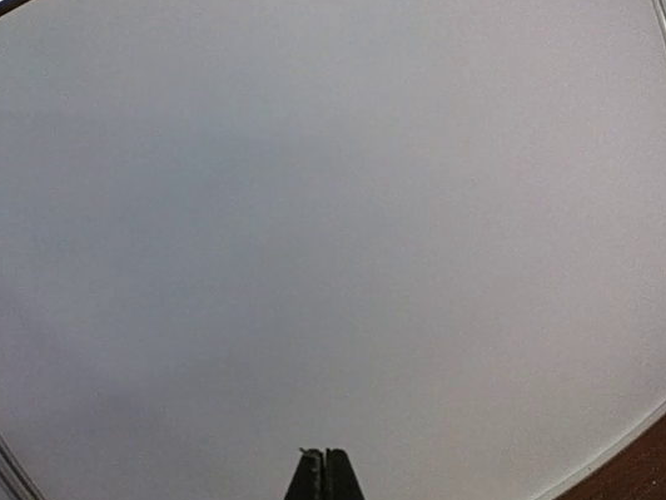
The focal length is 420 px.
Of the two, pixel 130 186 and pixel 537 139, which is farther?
pixel 537 139

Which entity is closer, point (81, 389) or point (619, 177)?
point (81, 389)

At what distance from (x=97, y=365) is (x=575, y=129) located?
2.216 feet

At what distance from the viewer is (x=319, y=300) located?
0.459 m

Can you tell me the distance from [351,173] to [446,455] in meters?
0.408

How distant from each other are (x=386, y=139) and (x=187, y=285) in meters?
0.264

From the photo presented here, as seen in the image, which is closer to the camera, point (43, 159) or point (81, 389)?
point (43, 159)

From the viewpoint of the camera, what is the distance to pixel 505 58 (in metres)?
0.462

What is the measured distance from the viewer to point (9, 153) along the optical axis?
1.169 feet

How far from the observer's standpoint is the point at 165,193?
0.405 metres

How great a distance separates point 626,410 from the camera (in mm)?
624

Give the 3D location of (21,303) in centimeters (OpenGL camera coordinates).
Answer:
(-35.0, -6.1, -38.4)

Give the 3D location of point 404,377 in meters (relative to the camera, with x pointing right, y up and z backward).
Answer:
(0.089, -0.157, -0.499)

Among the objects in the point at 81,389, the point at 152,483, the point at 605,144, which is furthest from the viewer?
the point at 605,144

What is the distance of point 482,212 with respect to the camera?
0.486m

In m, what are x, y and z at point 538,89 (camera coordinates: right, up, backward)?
(0.269, 0.208, -0.479)

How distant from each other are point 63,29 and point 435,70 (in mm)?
420

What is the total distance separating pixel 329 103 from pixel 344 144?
0.047 m

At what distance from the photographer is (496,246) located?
1.634 ft

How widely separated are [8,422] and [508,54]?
792mm

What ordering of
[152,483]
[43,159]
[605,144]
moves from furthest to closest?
[605,144], [152,483], [43,159]

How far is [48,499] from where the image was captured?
42.2cm

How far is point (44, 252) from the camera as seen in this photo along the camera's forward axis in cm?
38.3
